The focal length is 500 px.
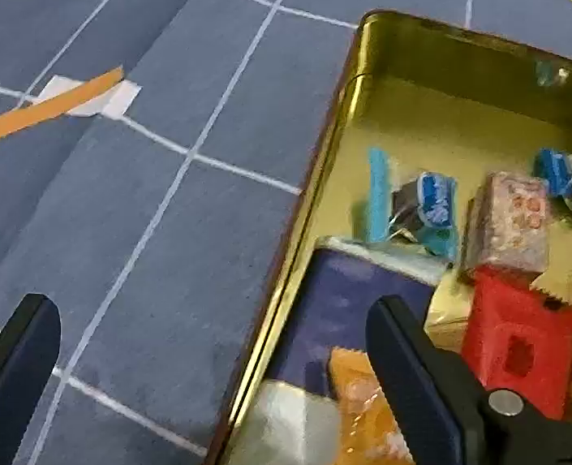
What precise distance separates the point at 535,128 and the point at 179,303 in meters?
0.214

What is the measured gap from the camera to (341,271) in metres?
0.202

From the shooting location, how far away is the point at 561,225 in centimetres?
23.4

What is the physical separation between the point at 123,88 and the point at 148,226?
83mm

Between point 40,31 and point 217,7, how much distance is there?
129mm

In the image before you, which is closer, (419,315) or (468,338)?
(468,338)

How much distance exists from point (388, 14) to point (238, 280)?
149mm

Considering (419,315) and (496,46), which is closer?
(419,315)

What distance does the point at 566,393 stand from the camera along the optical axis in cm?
16.9

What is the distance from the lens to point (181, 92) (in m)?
0.262

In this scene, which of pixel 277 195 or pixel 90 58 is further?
pixel 90 58

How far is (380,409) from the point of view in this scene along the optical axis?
0.163 m

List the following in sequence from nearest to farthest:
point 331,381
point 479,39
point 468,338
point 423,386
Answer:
point 423,386 → point 468,338 → point 331,381 → point 479,39

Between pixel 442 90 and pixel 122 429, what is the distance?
23.7 centimetres

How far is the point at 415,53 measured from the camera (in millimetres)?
250

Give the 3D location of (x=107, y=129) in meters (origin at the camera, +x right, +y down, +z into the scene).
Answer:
(-0.091, -0.052, 0.241)

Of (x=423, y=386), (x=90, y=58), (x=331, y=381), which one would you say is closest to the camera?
(x=423, y=386)

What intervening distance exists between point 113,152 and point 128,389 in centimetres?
11.7

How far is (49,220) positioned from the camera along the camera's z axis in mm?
217

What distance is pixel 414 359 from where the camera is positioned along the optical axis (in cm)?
9.2

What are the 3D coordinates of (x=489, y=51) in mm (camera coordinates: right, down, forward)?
(109, -89, 232)

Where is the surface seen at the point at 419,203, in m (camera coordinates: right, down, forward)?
(0.057, -0.011, 0.208)

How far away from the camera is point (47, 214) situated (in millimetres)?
218
